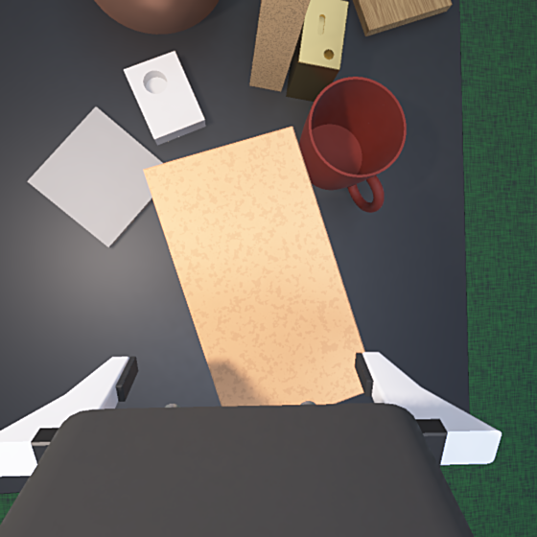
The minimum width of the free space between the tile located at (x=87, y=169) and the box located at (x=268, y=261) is 4.1 cm.
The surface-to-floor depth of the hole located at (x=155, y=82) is 1.4 cm.
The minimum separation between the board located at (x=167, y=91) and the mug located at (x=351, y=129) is 9.8 cm.
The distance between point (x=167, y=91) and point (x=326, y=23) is 16.3 cm.
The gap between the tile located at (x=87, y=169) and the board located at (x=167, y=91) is 1.1 cm.
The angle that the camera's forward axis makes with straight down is 7 degrees.
